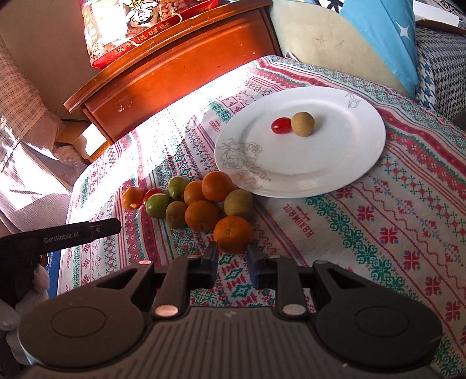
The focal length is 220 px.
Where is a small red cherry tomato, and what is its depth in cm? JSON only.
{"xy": [281, 125], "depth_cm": 23.8}
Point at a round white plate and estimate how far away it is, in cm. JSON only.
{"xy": [349, 163], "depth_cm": 17.8}
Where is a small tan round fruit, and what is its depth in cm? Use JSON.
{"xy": [303, 124], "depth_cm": 22.0}
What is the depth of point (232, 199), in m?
0.19
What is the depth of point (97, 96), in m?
0.35
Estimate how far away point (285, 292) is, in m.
0.07
